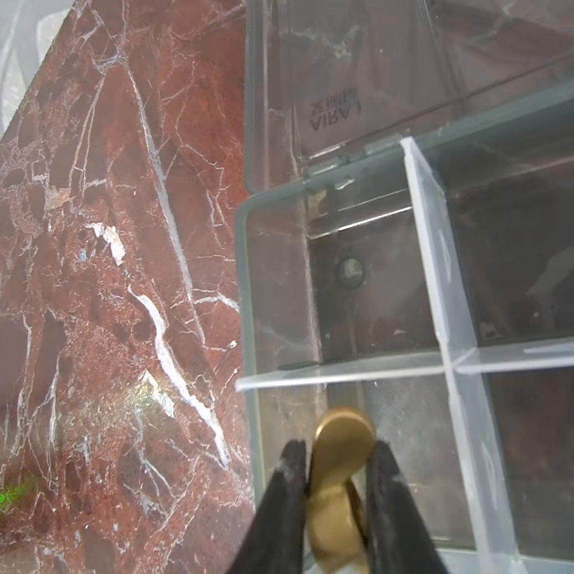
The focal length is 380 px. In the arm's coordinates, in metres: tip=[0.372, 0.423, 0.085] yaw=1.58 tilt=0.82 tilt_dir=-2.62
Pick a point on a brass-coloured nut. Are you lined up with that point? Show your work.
Brass-coloured nut: pixel (344, 441)
Going straight down, the gripper lands at: (405, 409)
Error right in the picture ≈ 0.008 m (measured parallel to the ground, though from here the point appears left of the landing spot)
Error up in the picture ≈ 0.006 m (measured parallel to the ground, though from here the point appears below the landing spot)
Picture right, in the arm's axes = (cos(yaw), sin(yaw)) = (cos(1.58), sin(1.58)) = (-0.009, 1.000)
Picture up, in the arm's axes = (-sin(yaw), cos(yaw)) = (-1.000, -0.009)
Move = error right × picture right + error up × picture up = 0.008 × (-0.009, 1.000) + 0.006 × (-1.000, -0.009) = (-0.006, 0.008) m
New position = tip + move = (0.372, 0.423) + (-0.006, 0.008) = (0.366, 0.431) m
Distance to move = √((-0.006)² + 0.008²) = 0.010 m
Lined up (within 0.02 m)? 0.010 < 0.02, so yes
